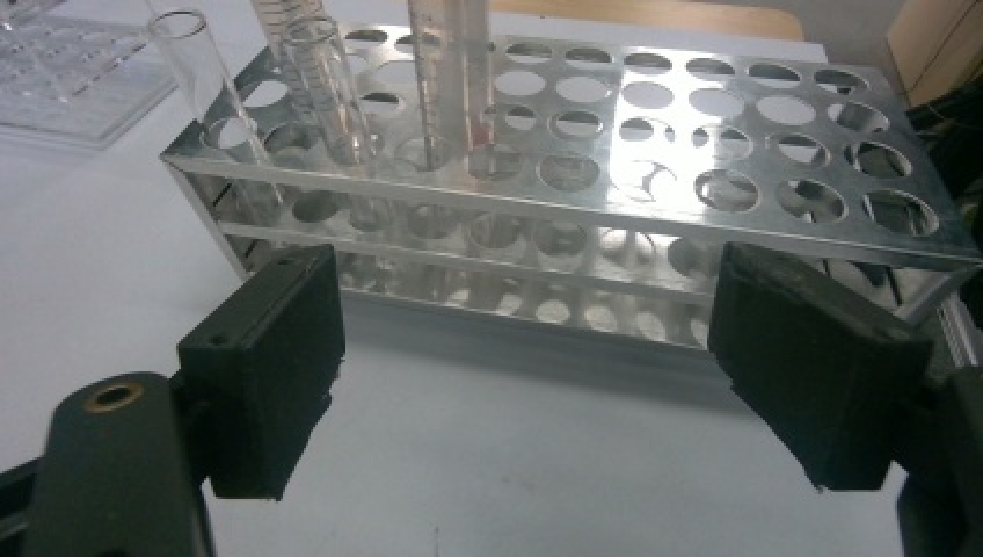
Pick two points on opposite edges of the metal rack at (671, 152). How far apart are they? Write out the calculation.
Real size ≈ 24.2 cm
Edge pixels: (168, 149), (960, 225)
Size in the image = √((960 − 168)² + (225 − 149)²) = 796 px
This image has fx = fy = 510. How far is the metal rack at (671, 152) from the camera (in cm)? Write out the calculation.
Depth = focal length × real size / size in the image = 510 × 24.2 / 796 = 15.5 cm
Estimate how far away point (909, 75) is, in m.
1.523
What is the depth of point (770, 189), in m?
0.149
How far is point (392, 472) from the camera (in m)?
0.173
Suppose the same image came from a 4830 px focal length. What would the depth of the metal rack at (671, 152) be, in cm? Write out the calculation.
Depth = focal length × real size / size in the image = 4830 × 24.2 / 796 = 146.8 cm
